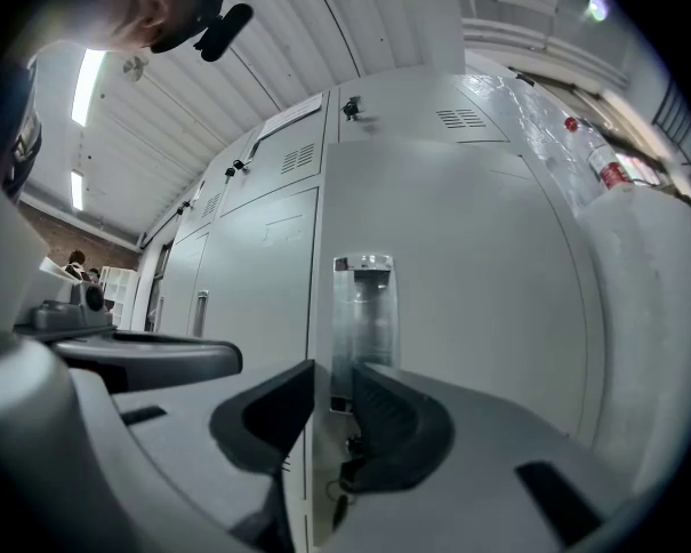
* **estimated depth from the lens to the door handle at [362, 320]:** 11.5 cm
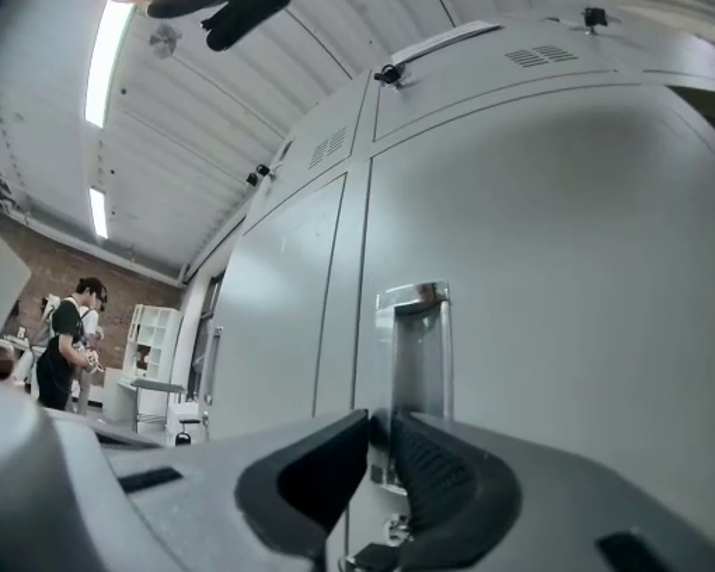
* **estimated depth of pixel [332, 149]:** 26.7 cm
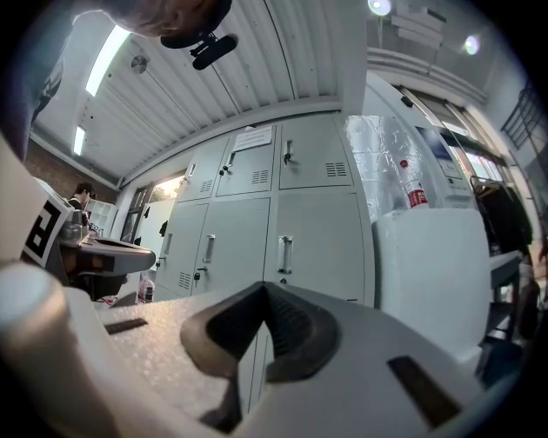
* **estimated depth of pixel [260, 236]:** 42.7 cm
